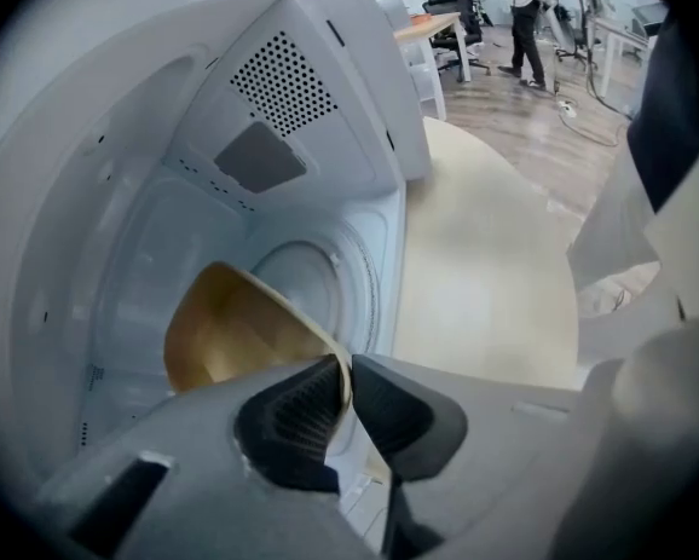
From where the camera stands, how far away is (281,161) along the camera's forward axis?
0.508ft

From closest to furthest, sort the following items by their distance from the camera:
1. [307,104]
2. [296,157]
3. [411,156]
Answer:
[307,104]
[296,157]
[411,156]

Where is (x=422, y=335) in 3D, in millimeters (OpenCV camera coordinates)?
(71, 55, 170)

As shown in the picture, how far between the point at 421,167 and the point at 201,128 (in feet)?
0.79

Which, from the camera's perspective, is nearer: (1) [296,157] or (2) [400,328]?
(1) [296,157]

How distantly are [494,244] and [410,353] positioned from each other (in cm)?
14.0

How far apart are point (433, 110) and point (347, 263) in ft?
6.38

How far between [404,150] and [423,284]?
0.476 ft

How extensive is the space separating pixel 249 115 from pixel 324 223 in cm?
13.5

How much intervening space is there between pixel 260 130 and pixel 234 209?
179mm

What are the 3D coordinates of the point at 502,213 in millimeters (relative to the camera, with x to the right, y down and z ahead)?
(170, -70, 161)

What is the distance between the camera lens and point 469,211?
0.591ft

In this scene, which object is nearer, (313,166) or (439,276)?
(313,166)

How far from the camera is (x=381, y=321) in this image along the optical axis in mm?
154

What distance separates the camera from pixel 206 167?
16.5 cm

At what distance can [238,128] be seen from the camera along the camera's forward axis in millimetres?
117

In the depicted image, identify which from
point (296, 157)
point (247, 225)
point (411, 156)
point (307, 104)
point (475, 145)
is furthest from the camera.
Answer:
point (247, 225)

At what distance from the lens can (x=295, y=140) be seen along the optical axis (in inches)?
5.13

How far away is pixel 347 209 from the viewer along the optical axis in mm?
198

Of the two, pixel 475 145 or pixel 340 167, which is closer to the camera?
pixel 340 167

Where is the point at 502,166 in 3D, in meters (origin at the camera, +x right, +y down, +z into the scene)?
(0.199, -0.142, 0.170)

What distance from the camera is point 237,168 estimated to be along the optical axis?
168mm

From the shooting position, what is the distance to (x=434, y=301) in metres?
0.17
